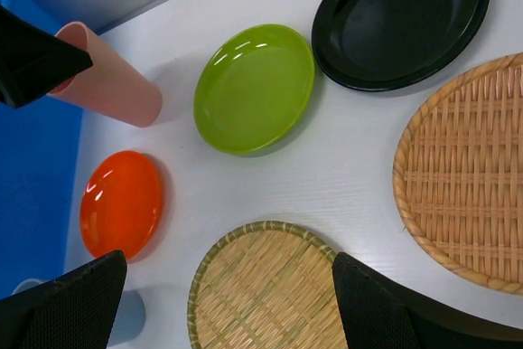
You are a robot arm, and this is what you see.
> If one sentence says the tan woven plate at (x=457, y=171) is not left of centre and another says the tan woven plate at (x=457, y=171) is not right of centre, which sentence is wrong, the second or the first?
the second
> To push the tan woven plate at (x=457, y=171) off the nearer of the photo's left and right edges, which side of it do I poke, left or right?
left
